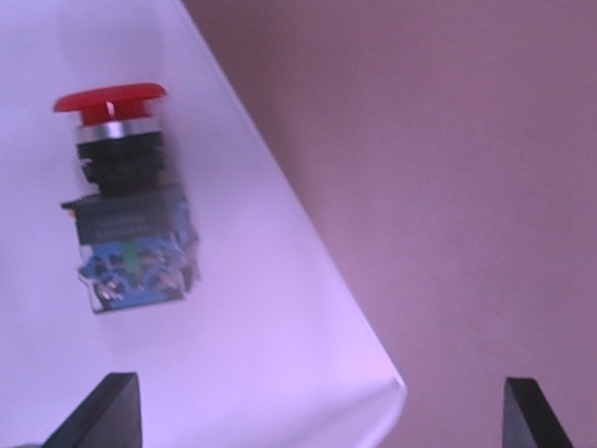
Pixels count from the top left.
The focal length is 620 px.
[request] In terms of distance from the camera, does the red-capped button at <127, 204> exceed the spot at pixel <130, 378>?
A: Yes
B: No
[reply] A: Yes
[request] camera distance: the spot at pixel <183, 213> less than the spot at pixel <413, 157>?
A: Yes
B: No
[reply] A: Yes
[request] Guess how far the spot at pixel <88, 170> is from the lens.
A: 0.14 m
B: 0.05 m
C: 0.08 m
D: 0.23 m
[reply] D: 0.23 m
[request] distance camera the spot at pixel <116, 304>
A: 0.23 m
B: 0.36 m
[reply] A: 0.23 m
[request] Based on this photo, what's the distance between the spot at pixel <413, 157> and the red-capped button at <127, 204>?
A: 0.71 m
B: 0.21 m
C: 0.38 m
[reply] B: 0.21 m
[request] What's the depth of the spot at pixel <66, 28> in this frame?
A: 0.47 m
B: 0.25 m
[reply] B: 0.25 m
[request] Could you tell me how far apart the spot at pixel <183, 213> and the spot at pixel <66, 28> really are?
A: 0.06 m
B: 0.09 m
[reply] B: 0.09 m
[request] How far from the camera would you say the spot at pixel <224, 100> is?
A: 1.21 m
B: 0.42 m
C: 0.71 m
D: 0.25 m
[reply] D: 0.25 m
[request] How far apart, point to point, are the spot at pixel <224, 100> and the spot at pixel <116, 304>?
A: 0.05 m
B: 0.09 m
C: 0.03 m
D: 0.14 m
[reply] B: 0.09 m
